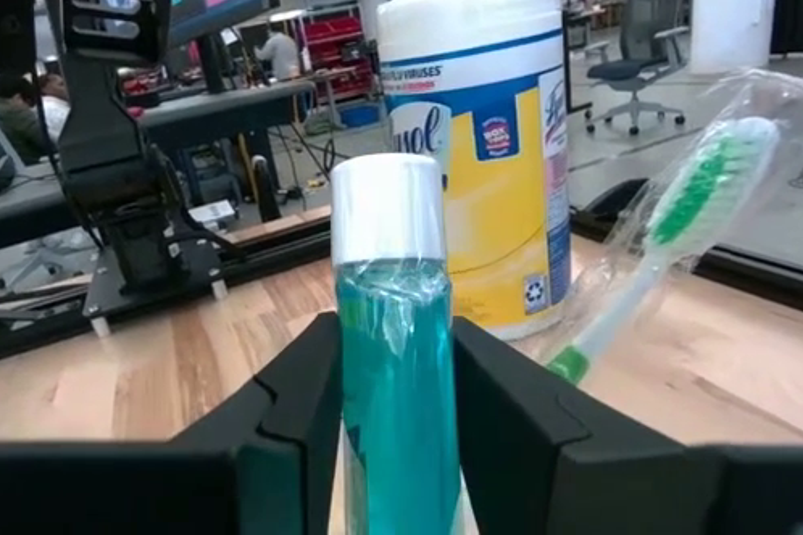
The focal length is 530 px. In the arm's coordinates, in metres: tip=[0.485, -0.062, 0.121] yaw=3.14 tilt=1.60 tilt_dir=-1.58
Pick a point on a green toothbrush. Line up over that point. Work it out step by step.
Green toothbrush: at (718, 179)
Where the gripper would land: (393, 335)
Error right in the image ≈ 0.064 m
Error up in the image ≈ -0.002 m
Image right, in the arm's axes = (cos(yaw), sin(yaw)) = (cos(3.14), sin(3.14)) = (-1.000, 0.002)
Image up, in the arm's axes = (-sin(yaw), cos(yaw)) = (-0.002, -1.000)
Move = error right · image right + error up · image up = 0.064 · (-1.000, 0.002) + (-0.002) · (-0.002, -1.000) = (-0.064, 0.002) m
Goal = tip + move = (0.485, -0.062) + (-0.064, 0.002) = (0.421, -0.060) m
Length of the move = √((-0.064)² + 0.002²) = 0.064 m
Already lined up (within 0.02 m)? 0.064 ≥ 0.02, so no
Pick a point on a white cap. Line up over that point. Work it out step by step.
White cap: at (387, 186)
Where the gripper would land: (393, 335)
Error right in the image ≈ 0.004 m
Error up in the image ≈ -0.001 m
Image right, in the arm's axes = (cos(yaw), sin(yaw)) = (cos(3.14), sin(3.14)) = (-1.000, 0.002)
Image up, in the arm's axes = (-sin(yaw), cos(yaw)) = (-0.002, -1.000)
Move = error right · image right + error up · image up = 0.004 · (-1.000, 0.002) + (-0.001) · (-0.002, -1.000) = (-0.004, 0.001) m
Goal = tip + move = (0.485, -0.062) + (-0.004, 0.001) = (0.481, -0.061) m
Length of the move = √((-0.004)² + 0.001²) = 0.004 m
Already lined up (within 0.02 m)? 0.004 < 0.02, so yes
